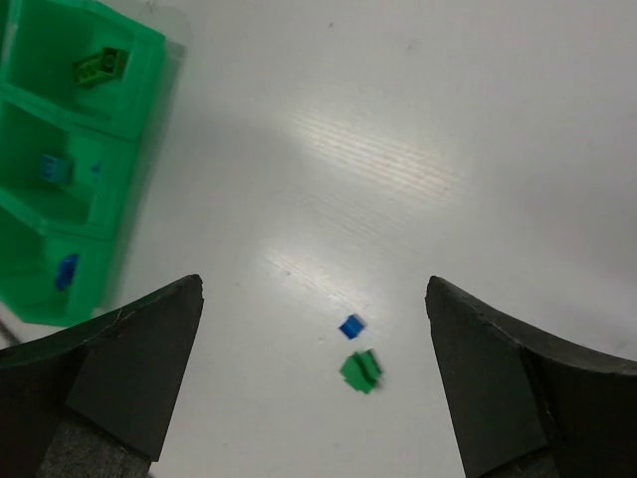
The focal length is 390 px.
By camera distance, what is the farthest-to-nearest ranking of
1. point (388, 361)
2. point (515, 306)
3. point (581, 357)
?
point (388, 361), point (515, 306), point (581, 357)

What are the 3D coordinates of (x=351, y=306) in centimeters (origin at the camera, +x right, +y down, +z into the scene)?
(2.3, 6.3, 35.8)

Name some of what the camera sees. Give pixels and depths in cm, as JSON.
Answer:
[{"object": "green brick", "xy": [97, 67], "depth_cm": 47.6}, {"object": "green lego", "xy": [360, 370], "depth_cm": 34.2}, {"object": "blue lego", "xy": [350, 326], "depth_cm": 35.3}]

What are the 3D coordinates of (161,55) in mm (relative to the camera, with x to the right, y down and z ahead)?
(-181, -200, 427)

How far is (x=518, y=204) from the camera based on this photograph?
0.297 m

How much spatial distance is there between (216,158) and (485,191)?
27.3cm

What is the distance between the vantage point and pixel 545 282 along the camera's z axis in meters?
0.290

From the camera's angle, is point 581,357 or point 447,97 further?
point 447,97

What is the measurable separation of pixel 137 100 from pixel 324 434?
0.398 metres

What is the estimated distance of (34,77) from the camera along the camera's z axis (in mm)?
474

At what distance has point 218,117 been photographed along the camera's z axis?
0.418m

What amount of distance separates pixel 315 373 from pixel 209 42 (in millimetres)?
365

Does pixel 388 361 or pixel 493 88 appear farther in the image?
pixel 388 361

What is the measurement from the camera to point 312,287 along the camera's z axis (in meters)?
0.375

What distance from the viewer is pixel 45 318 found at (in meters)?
0.459

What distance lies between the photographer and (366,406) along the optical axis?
0.354 m

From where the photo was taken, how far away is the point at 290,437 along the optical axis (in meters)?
0.390

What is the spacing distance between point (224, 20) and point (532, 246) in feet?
1.228
